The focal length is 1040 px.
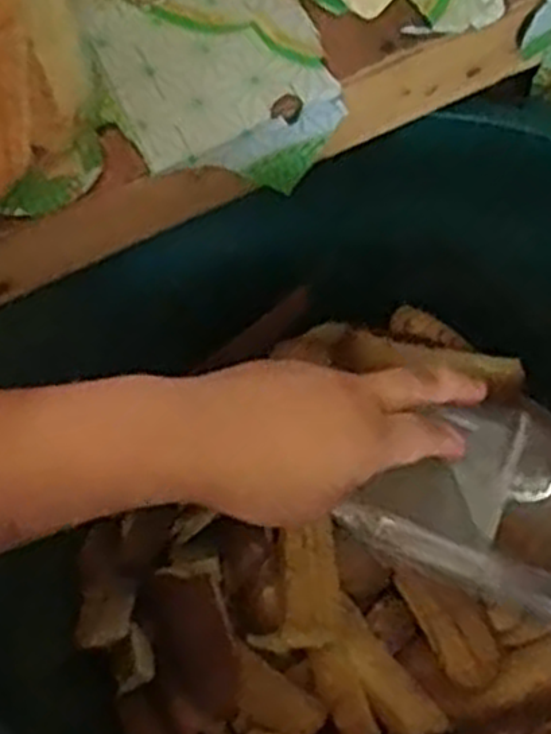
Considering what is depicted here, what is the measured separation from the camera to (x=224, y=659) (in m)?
0.679

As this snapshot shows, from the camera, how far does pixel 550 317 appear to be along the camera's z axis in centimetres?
68.6

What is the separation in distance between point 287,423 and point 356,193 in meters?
0.314

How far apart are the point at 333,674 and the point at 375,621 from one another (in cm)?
6.2

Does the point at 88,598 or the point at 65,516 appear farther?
the point at 88,598

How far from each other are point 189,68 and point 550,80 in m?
0.209

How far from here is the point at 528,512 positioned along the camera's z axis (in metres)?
0.741

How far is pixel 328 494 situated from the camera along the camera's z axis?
400 millimetres

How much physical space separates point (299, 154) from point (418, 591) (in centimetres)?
36.2

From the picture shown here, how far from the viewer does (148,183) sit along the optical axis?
437mm

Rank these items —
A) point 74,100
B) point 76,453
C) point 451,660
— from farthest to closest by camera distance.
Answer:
1. point 451,660
2. point 74,100
3. point 76,453

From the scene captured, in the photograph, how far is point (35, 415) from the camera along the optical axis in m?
0.362

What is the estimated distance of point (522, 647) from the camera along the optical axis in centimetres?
71.0

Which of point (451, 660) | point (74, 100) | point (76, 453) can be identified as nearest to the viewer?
point (76, 453)

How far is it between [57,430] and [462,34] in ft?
0.800

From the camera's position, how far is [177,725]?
2.304 ft

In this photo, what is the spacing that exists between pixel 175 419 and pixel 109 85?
0.149m

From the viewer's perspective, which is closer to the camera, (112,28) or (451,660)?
(112,28)

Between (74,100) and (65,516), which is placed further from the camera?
(74,100)

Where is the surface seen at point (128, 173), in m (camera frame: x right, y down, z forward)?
(-0.060, -0.080, 0.426)

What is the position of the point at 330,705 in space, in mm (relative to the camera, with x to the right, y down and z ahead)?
(36, 219, 680)

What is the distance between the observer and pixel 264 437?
0.392 metres

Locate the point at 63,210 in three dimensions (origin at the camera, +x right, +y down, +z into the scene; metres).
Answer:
(-0.087, -0.064, 0.429)
